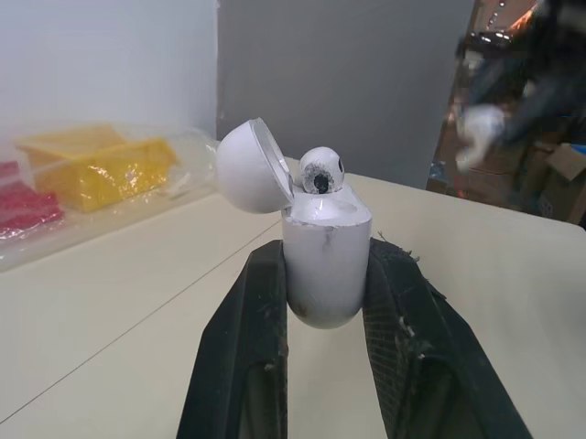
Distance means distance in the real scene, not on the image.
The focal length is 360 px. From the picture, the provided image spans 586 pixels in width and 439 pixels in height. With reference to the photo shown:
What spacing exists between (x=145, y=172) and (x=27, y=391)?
29.6 centimetres

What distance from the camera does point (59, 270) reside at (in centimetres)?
34.3

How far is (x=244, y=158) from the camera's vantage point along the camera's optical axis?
73 mm

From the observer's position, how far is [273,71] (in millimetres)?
811

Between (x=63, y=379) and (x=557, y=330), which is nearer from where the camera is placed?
(x=63, y=379)

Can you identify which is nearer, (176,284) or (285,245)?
(285,245)

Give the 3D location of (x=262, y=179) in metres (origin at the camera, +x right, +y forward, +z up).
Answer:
(-0.006, 0.073, 0.008)

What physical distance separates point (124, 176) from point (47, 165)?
81mm

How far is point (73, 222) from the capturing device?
400 mm

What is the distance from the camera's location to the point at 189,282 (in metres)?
0.34

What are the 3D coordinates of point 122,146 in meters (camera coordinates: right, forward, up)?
(-0.217, 0.457, 0.090)

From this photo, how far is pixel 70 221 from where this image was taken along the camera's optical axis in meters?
0.40

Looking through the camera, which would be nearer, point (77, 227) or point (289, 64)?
point (77, 227)

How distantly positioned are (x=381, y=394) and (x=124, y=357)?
241 mm

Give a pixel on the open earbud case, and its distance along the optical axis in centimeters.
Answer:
(324,266), 7.6 centimeters

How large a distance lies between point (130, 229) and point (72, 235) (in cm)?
5.9

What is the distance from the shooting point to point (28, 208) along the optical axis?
1.268 feet

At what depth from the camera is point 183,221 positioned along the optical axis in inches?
17.59
